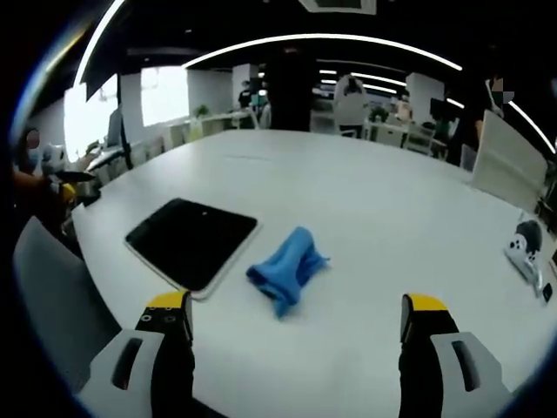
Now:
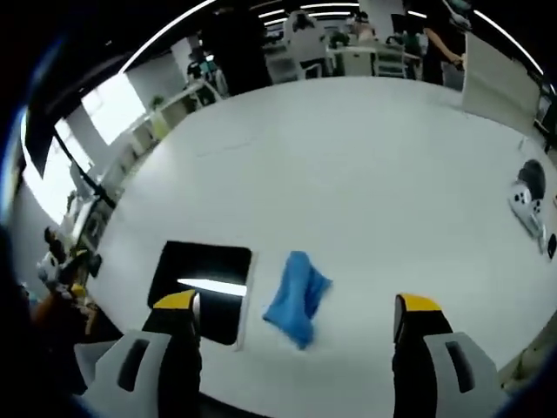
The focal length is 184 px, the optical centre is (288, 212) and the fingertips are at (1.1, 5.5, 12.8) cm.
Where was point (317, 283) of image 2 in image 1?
[314, 257]
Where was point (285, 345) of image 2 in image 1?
[260, 309]
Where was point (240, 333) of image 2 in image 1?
[214, 283]
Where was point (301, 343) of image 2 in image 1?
[281, 311]
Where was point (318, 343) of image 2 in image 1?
[301, 316]
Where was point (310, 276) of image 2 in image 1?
[308, 249]
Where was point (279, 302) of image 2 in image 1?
[272, 262]
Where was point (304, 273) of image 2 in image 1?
[305, 241]
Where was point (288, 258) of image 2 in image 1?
[292, 232]
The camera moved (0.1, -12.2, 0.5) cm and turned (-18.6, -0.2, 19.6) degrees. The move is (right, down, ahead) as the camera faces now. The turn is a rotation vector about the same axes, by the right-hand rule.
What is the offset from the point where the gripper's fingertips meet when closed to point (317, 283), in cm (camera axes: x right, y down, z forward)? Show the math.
Same point in image 1: (314, 257)
Lens distortion: small
With the camera's turn undone = (314, 257) rotated by (18.6, 0.2, -19.6) degrees = (317, 186)
Parallax in y = 186 − 283 = -97 px
Pixels from centre = 186 − 212 = -26 px
Depth = (focal length × move down − pixels from centre × move ahead) / parallax = (184 × (-12.2) − (-26) × 0.5) / (-97) = (-2244.8 − (-13)) / (-97) = -2231.8 / (-97) = 23.0 cm
Right of the camera ≈ 3.8 cm
Down from the camera ≈ 9.4 cm
Offset = (right, down, depth) − fingertips = (3.8, 9.4, 23.0) − (1.1, 5.5, 12.8) = (2.7, 3.9, 10.2) cm
Would closing now pinch that exact spot? no
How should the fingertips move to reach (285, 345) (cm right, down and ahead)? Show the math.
Same point in image 1: (260, 309)
Lens distortion: too large to triangulate
Depth ≈ 19.2 cm
Right of the camera ≈ -0.5 cm
Down from the camera ≈ 17.1 cm
Offset = (right, down, depth) − fingertips = (-0.5, 17.1, 19.2) − (1.1, 5.5, 12.8) = (-1.6, 11.6, 6.4) cm
Would closing now pinch that exact spot? no
